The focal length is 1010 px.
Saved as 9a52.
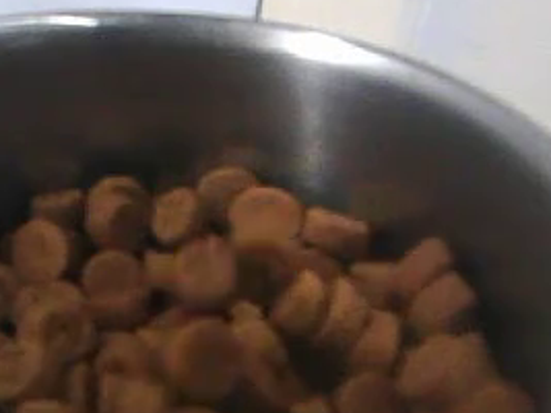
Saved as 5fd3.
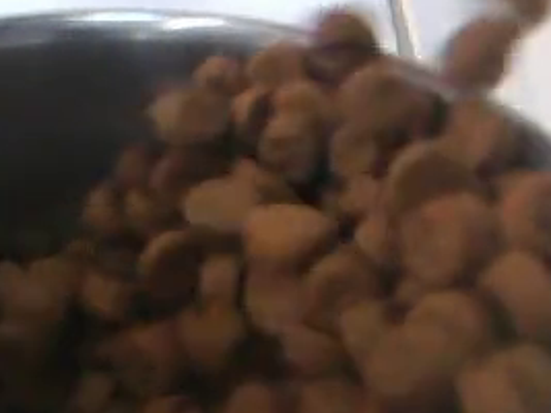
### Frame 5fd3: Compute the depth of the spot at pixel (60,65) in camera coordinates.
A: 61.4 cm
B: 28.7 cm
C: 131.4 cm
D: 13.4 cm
D

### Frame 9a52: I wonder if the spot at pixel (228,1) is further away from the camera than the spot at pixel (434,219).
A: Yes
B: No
A

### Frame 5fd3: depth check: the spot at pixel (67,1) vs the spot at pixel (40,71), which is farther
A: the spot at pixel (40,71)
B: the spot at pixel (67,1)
B

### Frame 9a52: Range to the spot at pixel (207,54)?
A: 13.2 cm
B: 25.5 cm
A

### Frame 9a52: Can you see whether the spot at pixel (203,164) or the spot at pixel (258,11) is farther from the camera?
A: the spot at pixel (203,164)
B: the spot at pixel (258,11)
B

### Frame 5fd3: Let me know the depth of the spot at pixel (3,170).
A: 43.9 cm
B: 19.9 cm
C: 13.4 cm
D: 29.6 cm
C

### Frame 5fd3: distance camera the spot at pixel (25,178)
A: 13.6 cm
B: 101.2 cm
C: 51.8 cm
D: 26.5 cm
A

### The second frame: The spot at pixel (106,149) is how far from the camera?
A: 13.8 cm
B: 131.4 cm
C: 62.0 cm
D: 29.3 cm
A

